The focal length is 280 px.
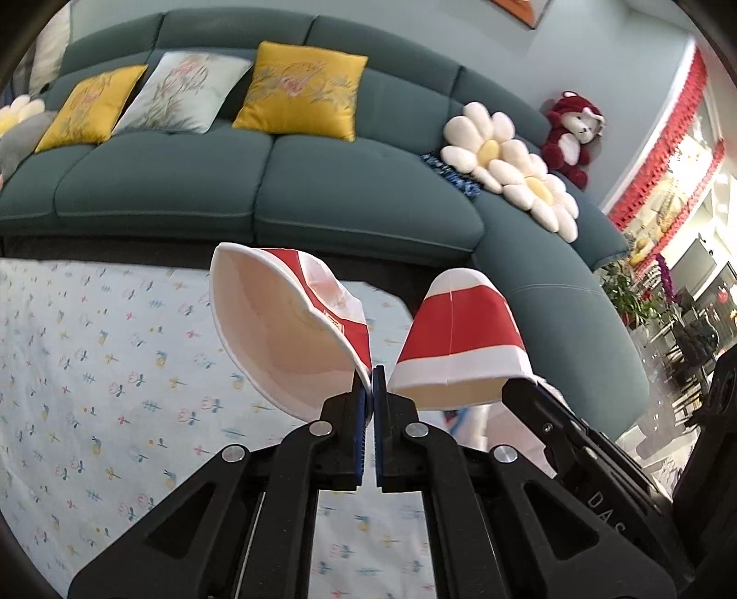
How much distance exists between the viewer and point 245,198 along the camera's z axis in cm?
63.3

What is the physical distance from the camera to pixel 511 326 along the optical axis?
0.490 feet

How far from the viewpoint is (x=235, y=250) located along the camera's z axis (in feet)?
0.357

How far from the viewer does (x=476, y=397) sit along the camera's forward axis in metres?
0.134

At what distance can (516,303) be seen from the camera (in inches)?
27.77

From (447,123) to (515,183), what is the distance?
406mm

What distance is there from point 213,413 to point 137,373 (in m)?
0.105

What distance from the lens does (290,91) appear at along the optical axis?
0.752 m

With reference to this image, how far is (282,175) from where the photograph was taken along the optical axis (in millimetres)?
675

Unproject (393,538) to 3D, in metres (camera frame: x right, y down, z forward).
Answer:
(0.025, 0.246, 0.214)

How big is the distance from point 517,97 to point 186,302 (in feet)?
5.637

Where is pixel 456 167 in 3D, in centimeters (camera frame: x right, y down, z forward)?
(37.4, -56.4, 108.4)

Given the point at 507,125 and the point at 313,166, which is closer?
the point at 313,166

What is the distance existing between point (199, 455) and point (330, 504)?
0.454 ft

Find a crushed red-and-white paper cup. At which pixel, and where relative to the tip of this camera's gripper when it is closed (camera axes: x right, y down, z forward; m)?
(285, 323), offset (-0.040, -0.023, 0.001)

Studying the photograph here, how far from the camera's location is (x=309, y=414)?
13.7cm

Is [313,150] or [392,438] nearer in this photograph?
[392,438]

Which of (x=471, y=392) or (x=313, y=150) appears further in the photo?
(x=313, y=150)
